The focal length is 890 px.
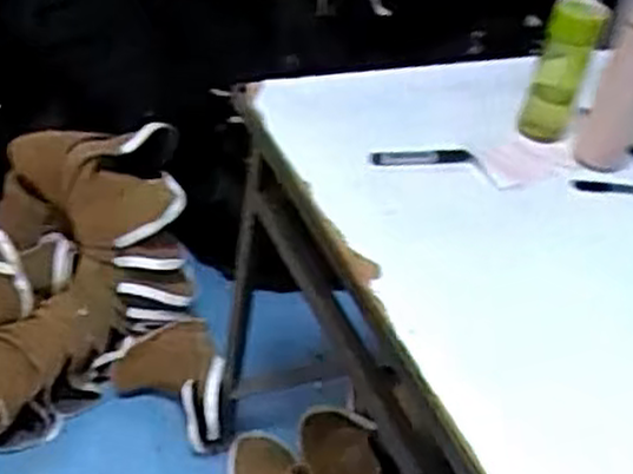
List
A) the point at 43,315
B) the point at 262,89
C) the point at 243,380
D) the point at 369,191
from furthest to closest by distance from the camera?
the point at 43,315 → the point at 243,380 → the point at 262,89 → the point at 369,191

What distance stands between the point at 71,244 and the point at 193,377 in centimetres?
41.6

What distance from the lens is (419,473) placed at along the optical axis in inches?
61.82

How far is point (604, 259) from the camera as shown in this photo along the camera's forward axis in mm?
1313

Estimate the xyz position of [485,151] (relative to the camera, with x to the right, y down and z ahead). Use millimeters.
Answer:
(238, -121, 1275)

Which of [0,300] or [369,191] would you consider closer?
[369,191]

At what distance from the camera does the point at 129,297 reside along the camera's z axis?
1.824 metres

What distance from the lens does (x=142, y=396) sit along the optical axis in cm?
177.6

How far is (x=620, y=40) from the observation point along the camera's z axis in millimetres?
1223

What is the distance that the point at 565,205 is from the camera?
4.221 ft

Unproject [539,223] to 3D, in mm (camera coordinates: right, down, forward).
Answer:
(317, -19, 1291)

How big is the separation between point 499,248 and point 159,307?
2.562 ft

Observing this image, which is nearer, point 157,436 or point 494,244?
point 494,244

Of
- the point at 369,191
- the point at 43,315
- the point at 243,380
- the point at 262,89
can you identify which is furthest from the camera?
the point at 43,315

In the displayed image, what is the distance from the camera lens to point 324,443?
5.687 ft

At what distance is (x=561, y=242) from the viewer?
1.301 metres

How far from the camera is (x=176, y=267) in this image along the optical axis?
1.800 meters

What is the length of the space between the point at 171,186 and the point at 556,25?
83.2 centimetres

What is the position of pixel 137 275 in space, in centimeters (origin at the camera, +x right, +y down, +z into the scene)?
(-36.7, 7.9, 180.6)

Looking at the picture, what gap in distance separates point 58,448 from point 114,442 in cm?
10.9

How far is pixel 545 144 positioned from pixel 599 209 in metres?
0.125

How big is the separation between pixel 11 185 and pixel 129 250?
0.355m

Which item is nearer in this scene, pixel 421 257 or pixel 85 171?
pixel 421 257
